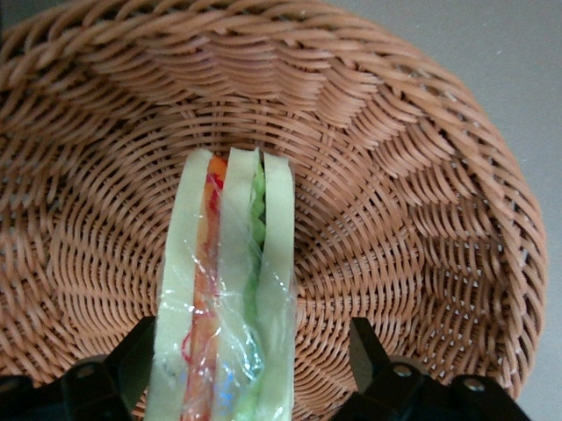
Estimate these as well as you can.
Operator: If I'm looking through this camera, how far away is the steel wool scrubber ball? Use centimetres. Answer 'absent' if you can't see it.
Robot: absent
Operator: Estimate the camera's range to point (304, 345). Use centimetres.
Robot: 20.7 cm
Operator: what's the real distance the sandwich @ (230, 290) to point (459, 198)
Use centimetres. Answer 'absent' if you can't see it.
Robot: 10.4 cm
